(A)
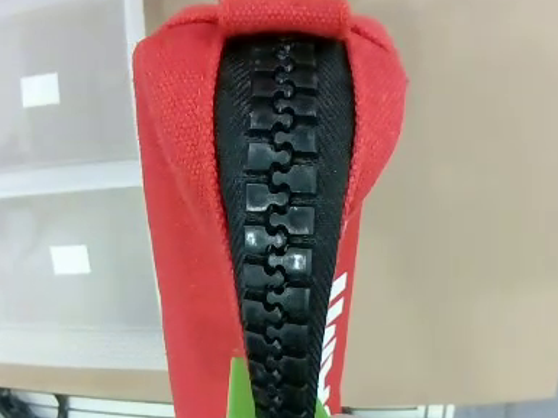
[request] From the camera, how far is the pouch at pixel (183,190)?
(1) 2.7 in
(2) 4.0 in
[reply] 2
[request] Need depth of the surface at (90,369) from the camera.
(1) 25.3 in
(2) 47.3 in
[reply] 1
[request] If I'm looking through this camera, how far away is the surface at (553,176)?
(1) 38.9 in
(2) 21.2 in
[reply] 2
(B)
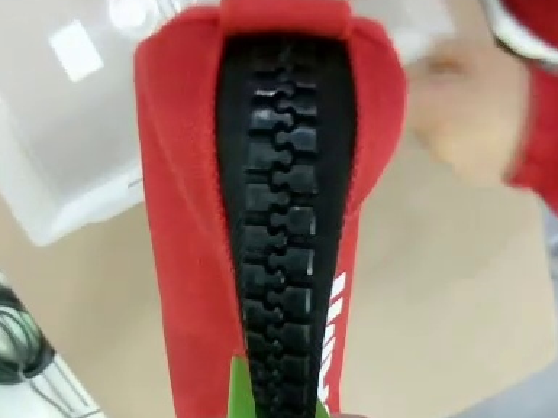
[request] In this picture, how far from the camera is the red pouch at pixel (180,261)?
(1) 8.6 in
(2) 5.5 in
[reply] 2
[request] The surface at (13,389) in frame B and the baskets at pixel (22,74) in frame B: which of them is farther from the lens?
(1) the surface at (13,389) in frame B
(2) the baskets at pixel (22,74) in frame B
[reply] 1
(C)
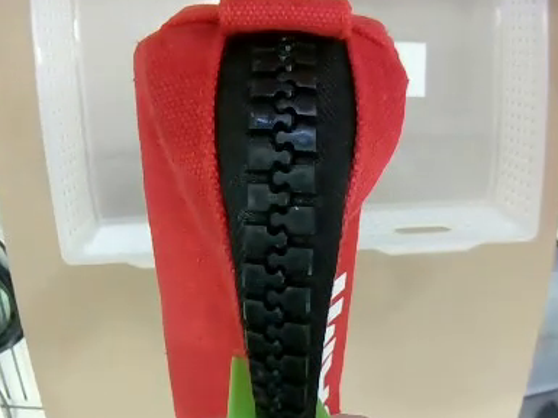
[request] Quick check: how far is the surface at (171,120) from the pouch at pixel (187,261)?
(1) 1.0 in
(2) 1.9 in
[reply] 2
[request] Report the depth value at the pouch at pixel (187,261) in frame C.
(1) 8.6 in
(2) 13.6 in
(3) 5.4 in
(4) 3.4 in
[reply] 3
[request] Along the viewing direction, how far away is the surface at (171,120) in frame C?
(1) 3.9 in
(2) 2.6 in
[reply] 1
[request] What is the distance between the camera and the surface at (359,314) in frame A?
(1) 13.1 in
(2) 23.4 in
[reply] 2
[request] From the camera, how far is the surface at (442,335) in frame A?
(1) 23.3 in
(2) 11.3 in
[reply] 1
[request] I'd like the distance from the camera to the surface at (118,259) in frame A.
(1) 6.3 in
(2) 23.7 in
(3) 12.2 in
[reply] 2
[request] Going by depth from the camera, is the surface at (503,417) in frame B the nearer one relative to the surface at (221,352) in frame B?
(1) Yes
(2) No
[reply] 2
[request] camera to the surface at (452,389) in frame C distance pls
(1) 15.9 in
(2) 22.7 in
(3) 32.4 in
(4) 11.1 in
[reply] 2
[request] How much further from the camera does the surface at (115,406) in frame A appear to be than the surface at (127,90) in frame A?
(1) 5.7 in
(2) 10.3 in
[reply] 2
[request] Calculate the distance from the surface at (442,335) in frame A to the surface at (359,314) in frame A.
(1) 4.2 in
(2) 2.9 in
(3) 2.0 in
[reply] 1
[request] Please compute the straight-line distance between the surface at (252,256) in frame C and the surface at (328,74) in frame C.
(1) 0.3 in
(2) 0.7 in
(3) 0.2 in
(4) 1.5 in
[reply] 4
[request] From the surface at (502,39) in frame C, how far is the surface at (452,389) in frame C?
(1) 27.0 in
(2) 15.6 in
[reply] 2
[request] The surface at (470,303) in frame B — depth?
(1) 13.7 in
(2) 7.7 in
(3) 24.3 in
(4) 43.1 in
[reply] 3
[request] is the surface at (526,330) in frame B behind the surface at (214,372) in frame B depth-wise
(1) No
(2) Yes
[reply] 2
